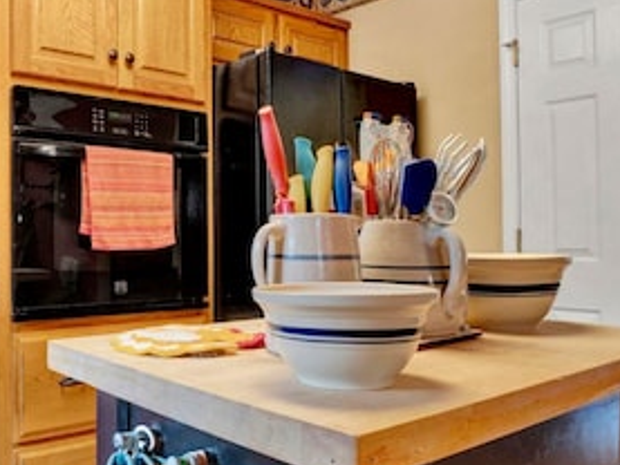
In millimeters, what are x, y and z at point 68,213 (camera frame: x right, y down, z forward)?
(-816, -64, 2101)

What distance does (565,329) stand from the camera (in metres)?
1.17

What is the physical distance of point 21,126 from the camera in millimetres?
1967

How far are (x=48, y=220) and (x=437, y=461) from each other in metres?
1.72

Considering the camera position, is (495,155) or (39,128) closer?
(39,128)

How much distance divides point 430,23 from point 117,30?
1.53 meters

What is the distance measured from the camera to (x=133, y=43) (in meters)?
2.29

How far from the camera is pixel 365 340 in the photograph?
66 cm

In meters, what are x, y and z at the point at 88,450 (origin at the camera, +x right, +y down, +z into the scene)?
(-0.76, 0.74, 2.15)

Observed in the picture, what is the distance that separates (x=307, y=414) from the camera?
601mm

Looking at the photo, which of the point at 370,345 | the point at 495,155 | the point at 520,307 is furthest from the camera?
the point at 495,155

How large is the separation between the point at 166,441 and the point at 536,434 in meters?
0.45

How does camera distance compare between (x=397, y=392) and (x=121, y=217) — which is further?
(x=121, y=217)

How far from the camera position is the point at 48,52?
2.05 metres

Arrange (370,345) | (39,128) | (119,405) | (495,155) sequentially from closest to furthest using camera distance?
(370,345), (119,405), (39,128), (495,155)

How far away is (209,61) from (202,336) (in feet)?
5.94

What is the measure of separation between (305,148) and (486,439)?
0.46 m

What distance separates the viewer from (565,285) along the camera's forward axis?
2.71 meters

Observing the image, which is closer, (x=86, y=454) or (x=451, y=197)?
(x=451, y=197)

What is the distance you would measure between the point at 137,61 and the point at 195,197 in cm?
55

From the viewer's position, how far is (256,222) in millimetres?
2568

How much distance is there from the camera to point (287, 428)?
1.95 ft

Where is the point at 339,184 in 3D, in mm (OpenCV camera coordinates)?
(34, -67, 923)
